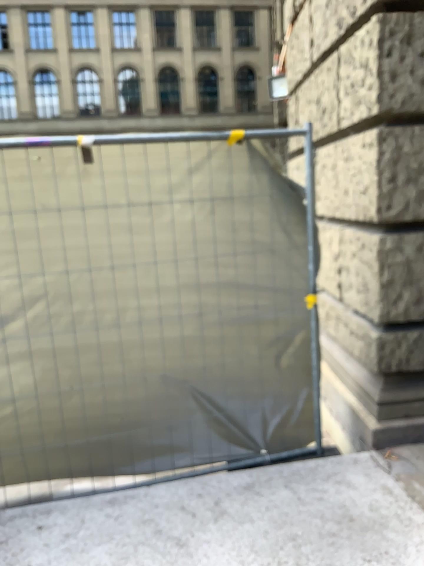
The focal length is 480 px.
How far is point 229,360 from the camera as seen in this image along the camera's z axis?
9.50ft

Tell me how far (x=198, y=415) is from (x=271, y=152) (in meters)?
1.55

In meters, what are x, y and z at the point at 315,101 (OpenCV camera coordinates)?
(0.68, -1.19, 3.18)

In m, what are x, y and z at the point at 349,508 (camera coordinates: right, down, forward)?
(0.59, 0.98, 2.07)

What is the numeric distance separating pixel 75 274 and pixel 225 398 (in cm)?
116

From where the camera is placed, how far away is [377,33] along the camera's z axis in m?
2.26

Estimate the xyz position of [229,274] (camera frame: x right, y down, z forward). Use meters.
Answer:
(0.10, -0.04, 2.73)

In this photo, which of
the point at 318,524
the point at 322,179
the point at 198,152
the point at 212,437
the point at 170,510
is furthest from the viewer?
the point at 322,179

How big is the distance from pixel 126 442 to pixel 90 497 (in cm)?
58

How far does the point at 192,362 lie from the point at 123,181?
3.78 feet

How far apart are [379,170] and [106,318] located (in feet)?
5.48

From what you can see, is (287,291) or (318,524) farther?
(287,291)

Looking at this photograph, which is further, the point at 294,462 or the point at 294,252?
the point at 294,252

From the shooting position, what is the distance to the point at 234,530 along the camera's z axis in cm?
199

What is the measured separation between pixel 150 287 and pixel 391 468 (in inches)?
61.4

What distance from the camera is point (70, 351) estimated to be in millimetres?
2789

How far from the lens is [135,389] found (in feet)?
9.49

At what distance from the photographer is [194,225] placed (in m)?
2.63

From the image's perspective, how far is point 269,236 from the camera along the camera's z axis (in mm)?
2645

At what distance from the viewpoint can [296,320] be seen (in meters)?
2.75

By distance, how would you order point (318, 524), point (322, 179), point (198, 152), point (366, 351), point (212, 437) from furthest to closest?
point (322, 179) → point (212, 437) → point (366, 351) → point (198, 152) → point (318, 524)

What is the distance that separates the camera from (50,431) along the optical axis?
284 centimetres

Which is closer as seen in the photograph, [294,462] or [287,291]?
[294,462]
